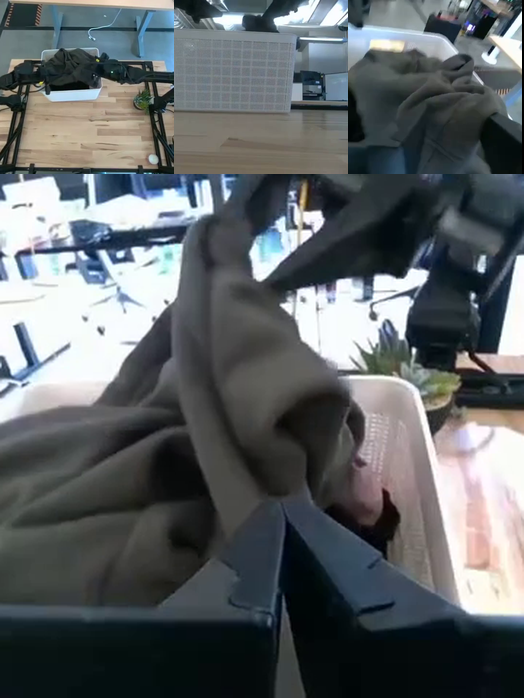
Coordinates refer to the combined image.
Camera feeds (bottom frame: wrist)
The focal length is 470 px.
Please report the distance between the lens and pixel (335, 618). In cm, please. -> 6.4 cm
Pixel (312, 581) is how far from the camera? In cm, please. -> 7.5 cm
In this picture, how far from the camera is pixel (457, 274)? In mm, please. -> 251 mm
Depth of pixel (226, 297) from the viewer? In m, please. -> 0.196 m
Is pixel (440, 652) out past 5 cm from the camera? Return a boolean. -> False
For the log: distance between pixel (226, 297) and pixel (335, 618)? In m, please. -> 0.158 m
